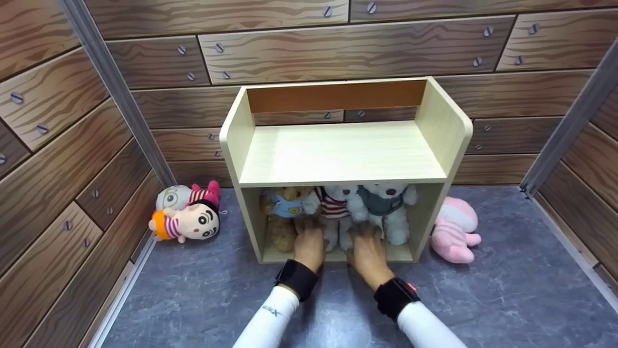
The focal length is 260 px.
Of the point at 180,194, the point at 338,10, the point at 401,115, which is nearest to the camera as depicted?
the point at 338,10

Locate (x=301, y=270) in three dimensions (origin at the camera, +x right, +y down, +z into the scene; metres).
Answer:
(0.005, 0.202, 0.520)

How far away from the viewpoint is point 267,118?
29.35 inches

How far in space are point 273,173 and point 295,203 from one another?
0.194m

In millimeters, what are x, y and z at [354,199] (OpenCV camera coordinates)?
(133, 76, 630)

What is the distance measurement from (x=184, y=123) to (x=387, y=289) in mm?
684

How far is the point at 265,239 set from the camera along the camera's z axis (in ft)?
2.369

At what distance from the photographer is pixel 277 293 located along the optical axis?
49.6cm

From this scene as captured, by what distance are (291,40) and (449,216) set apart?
1.931 feet

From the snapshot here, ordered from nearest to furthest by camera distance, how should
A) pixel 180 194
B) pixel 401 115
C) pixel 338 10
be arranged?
1. pixel 338 10
2. pixel 401 115
3. pixel 180 194

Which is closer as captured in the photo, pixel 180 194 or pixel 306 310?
pixel 306 310

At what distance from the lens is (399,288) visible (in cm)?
47.9

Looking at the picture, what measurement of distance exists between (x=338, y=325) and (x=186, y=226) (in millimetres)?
450

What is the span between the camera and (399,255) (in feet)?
2.189

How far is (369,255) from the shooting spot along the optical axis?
55.7 cm

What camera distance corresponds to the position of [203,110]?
74.3 cm

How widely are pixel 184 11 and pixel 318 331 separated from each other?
0.759 meters

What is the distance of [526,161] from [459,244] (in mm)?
416

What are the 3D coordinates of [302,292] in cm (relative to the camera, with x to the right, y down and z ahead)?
(0.7, 24.1, 51.0)

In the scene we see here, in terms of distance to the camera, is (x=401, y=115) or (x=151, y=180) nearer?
(x=401, y=115)

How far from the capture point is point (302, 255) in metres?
0.561

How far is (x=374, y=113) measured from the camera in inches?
28.59
